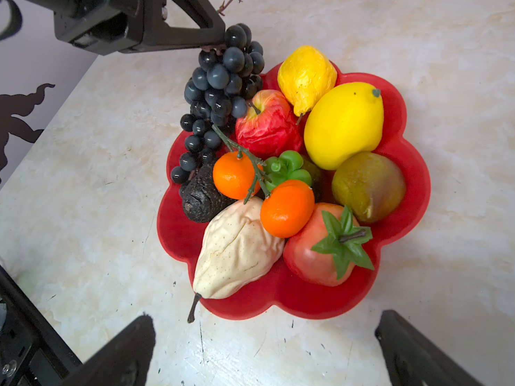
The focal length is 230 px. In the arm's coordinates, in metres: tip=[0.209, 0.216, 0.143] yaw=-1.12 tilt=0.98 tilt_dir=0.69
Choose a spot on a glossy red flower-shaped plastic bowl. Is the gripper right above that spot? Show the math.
Glossy red flower-shaped plastic bowl: at (308, 301)
Spot straight below the gripper: (318, 325)
Error right in the image ≈ 0.001 m
Error up in the image ≈ 0.016 m
Image right, in the arm's axes = (cos(yaw), sin(yaw)) = (cos(-1.12), sin(-1.12)) = (0.436, -0.900)
Image up, in the arm's axes = (-sin(yaw), cos(yaw)) = (0.900, 0.436)
Move = error right × image right + error up × image up = 0.001 × (0.436, -0.900) + 0.016 × (0.900, 0.436) = (0.015, 0.006) m
Target = tip + move = (0.209, 0.216) + (0.015, 0.006) = (0.224, 0.222) m
Length of the move = √(0.015² + 0.006²) = 0.016 m
Lined up (within 0.02 m)? 0.016 < 0.02, so yes
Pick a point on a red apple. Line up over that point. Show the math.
Red apple: at (267, 130)
Spot straight below the gripper: (318, 325)
Error right in the image ≈ -0.024 m
Error up in the image ≈ 0.158 m
Image right, in the arm's axes = (cos(yaw), sin(yaw)) = (cos(-1.12), sin(-1.12)) = (0.436, -0.900)
Image up, in the arm's axes = (-sin(yaw), cos(yaw)) = (0.900, 0.436)
Move = error right × image right + error up × image up = -0.024 × (0.436, -0.900) + 0.158 × (0.900, 0.436) = (0.132, 0.090) m
Target = tip + move = (0.209, 0.216) + (0.132, 0.090) = (0.341, 0.306) m
Length of the move = √(0.132² + 0.090²) = 0.160 m
Lined up already (within 0.02 m)? 0.160 ≥ 0.02, so no
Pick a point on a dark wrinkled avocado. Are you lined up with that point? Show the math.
Dark wrinkled avocado: at (204, 201)
Spot straight below the gripper: (318, 325)
Error right in the image ≈ -0.084 m
Error up in the image ≈ 0.094 m
Image right, in the arm's axes = (cos(yaw), sin(yaw)) = (cos(-1.12), sin(-1.12)) = (0.436, -0.900)
Image up, in the arm's axes = (-sin(yaw), cos(yaw)) = (0.900, 0.436)
Move = error right × image right + error up × image up = -0.084 × (0.436, -0.900) + 0.094 × (0.900, 0.436) = (0.048, 0.117) m
Target = tip + move = (0.209, 0.216) + (0.048, 0.117) = (0.257, 0.333) m
Length of the move = √(0.048² + 0.117²) = 0.126 m
Lined up (within 0.02 m)? 0.126 ≥ 0.02, so no
